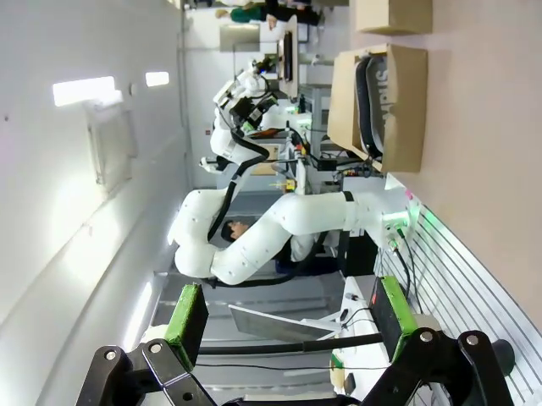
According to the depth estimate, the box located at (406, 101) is 0.50 meters from the camera.
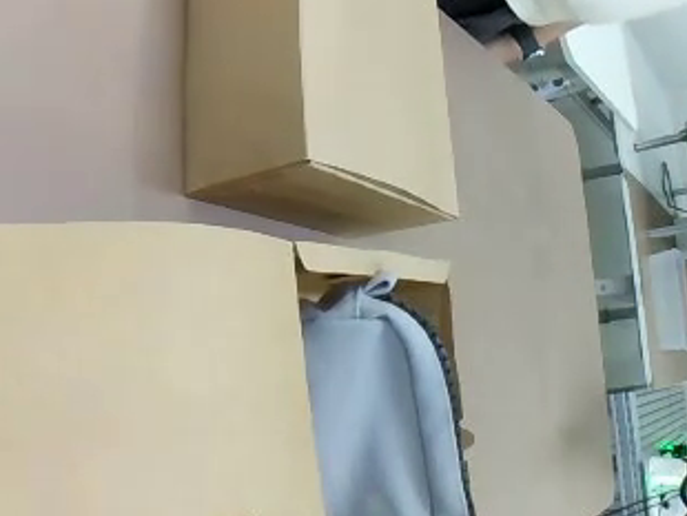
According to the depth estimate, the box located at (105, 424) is 0.27 meters from the camera.
